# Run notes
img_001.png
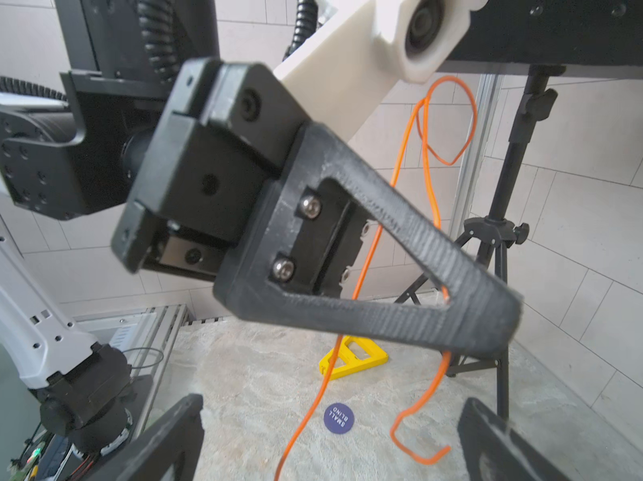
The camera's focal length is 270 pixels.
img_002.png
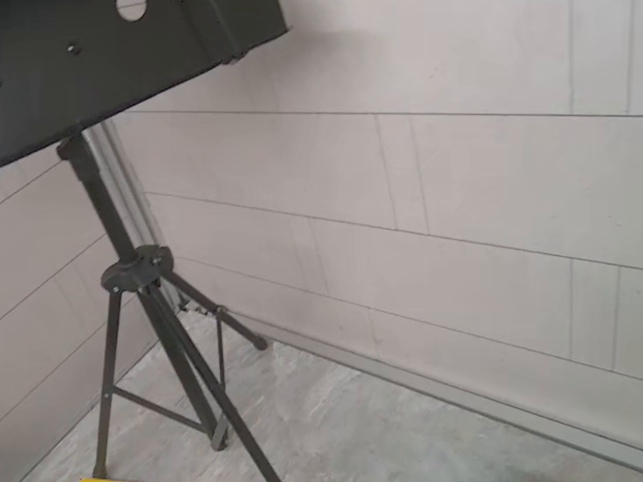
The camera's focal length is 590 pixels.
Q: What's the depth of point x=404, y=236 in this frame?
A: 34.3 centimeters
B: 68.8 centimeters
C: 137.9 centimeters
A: B
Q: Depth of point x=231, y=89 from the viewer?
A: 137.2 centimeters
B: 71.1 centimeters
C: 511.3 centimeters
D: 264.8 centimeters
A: B
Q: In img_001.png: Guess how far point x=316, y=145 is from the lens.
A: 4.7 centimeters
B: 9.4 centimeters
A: B
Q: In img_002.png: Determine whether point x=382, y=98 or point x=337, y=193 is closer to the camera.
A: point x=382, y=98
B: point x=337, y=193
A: A
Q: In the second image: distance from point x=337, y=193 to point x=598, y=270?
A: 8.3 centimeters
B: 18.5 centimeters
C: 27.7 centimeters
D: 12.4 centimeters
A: C
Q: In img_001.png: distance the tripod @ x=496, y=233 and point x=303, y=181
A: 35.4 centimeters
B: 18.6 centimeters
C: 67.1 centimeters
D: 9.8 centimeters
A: A
